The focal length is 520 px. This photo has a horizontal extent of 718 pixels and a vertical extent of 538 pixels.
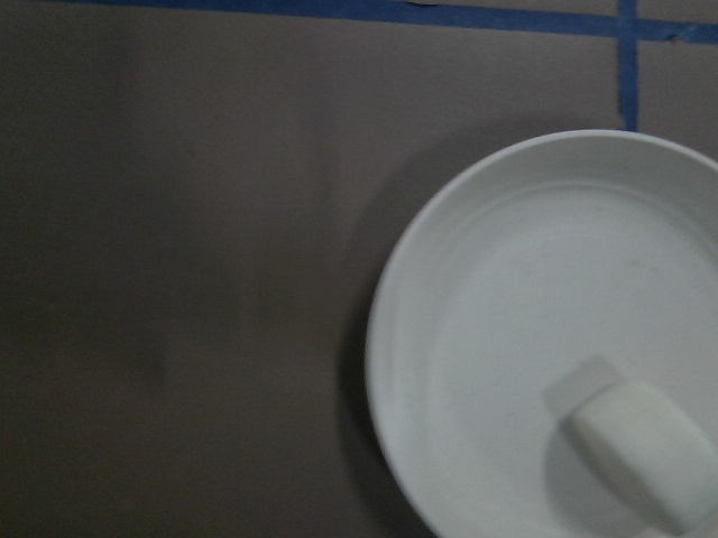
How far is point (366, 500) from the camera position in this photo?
0.726 feet

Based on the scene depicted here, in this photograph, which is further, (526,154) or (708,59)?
(708,59)

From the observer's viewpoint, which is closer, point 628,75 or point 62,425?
point 62,425

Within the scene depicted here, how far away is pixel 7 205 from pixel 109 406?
0.304 feet

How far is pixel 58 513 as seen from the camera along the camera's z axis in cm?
21.1

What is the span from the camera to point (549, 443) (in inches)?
8.83

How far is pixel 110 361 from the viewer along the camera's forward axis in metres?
0.215

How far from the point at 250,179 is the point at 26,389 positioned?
125 mm

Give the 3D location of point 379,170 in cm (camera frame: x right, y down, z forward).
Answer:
(0.9, -4.4, 22.6)

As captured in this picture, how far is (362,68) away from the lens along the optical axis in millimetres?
228

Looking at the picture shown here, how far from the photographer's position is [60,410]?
0.212 meters

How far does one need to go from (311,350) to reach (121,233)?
93mm

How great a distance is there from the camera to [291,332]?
22.1cm

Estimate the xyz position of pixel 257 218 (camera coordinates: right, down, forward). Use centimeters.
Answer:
(-4.3, -2.3, 22.1)

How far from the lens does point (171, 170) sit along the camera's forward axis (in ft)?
0.731

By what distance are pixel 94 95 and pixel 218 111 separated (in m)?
0.050

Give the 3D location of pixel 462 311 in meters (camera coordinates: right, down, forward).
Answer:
(0.044, 0.017, 0.222)

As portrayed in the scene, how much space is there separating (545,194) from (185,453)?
0.608 feet

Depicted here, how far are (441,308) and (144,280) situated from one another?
12.5 cm

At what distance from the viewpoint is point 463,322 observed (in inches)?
8.75

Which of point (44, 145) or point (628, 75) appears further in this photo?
point (628, 75)
